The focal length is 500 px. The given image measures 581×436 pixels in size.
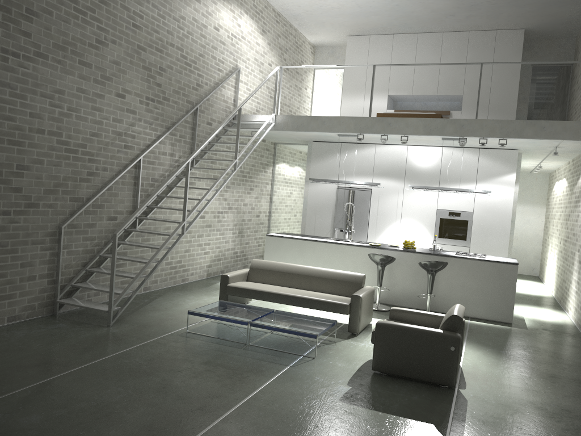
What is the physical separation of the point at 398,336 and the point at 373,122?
5086 millimetres

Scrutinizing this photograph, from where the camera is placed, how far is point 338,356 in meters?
5.62

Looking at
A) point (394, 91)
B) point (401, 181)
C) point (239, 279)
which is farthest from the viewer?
point (394, 91)

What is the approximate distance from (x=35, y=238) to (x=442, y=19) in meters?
9.67

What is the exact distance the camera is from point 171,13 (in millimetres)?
8032

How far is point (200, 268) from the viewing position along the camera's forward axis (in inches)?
377

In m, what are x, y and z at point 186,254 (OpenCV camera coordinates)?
(-1.88, 0.66, 9.08)

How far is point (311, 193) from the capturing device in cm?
1123

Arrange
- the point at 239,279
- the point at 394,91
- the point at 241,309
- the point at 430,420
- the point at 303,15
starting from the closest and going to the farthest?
the point at 430,420 < the point at 241,309 < the point at 239,279 < the point at 303,15 < the point at 394,91

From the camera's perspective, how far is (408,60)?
41.0 ft

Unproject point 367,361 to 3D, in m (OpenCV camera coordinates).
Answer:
(0.84, 1.58, 5.53)

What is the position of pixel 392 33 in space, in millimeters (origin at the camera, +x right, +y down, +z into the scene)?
(2548, -4620, 12587)

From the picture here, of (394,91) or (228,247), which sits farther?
(394,91)

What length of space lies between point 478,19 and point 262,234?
689 centimetres

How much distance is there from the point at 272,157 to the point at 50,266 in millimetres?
6750

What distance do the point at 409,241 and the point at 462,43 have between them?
5.90 metres

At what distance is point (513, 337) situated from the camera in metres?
7.16

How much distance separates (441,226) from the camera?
33.5 ft

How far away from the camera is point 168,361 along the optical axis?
500 cm

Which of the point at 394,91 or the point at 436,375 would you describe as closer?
the point at 436,375

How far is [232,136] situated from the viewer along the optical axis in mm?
9480

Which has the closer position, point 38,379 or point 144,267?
point 38,379

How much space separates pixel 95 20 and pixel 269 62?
5496 mm
